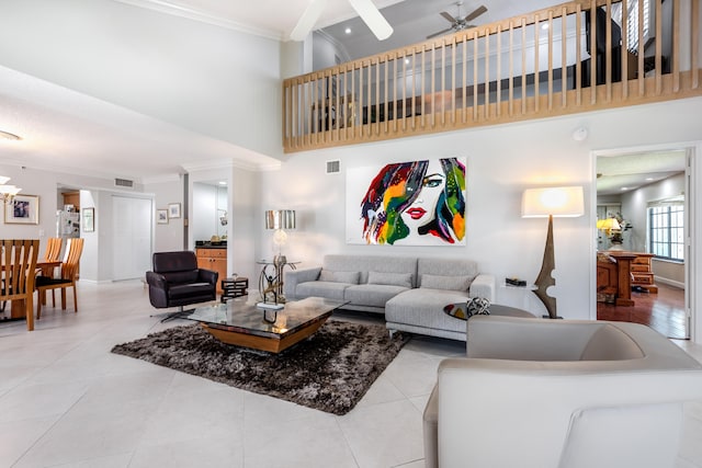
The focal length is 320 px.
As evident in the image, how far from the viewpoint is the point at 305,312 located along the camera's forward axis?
2932 mm

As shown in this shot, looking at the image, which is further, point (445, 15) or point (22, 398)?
point (445, 15)

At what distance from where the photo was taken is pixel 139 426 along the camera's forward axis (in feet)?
5.85

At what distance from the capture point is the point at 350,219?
193 inches

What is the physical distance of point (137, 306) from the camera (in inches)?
187

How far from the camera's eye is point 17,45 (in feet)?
8.23

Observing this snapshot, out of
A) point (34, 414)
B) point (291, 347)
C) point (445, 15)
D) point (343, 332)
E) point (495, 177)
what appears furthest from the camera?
point (445, 15)

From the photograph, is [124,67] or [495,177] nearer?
[124,67]

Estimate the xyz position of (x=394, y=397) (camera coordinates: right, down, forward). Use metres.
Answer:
(0.29, 1.10, 2.12)

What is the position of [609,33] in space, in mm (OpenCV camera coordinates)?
(2757, -2143, 3371)

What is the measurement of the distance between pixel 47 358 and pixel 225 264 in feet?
10.1

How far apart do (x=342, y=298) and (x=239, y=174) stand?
3.01 meters

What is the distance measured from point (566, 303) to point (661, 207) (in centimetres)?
594

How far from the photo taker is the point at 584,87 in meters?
3.64

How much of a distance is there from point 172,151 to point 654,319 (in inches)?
280

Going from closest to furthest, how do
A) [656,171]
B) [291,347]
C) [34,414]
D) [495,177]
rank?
1. [34,414]
2. [291,347]
3. [495,177]
4. [656,171]

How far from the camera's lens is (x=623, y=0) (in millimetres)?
3242

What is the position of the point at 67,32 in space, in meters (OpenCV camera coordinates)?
(-2.50, -1.78, 2.79)

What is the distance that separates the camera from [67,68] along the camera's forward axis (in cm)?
278

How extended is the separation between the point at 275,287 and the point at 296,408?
58.3 inches

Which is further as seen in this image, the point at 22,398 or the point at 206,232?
the point at 206,232

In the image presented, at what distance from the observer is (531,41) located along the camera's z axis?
633 centimetres

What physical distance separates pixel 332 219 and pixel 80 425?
3.77 meters
